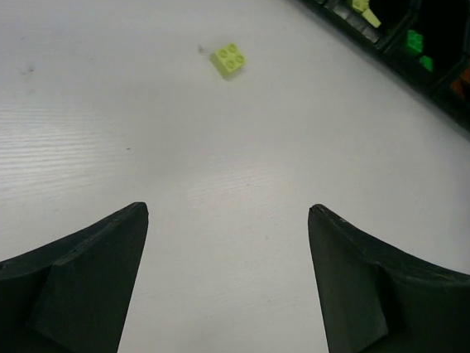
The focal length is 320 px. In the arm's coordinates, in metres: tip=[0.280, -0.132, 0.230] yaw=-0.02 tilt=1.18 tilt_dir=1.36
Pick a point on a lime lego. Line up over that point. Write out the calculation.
Lime lego: at (228, 58)
Going straight down, the gripper lands at: (147, 236)
Gap right in the image ≈ 0.078 m
Gap up in the image ≈ 0.216 m
Image right, in the arm's axes = (cos(yaw), sin(yaw)) = (cos(-0.02), sin(-0.02)) = (1.000, -0.020)
Image up, in the arm's axes = (-sin(yaw), cos(yaw)) = (0.020, 1.000)
Move = gap right * image right + gap up * image up = 0.078 * (1.000, -0.020) + 0.216 * (0.020, 1.000) = (0.082, 0.214) m
Target = tip + move = (0.280, -0.132) + (0.082, 0.214) = (0.362, 0.082) m
Length of the move = sqrt(0.082^2 + 0.214^2) = 0.229 m
Lined up already (within 0.02 m)? 0.229 >= 0.02, so no
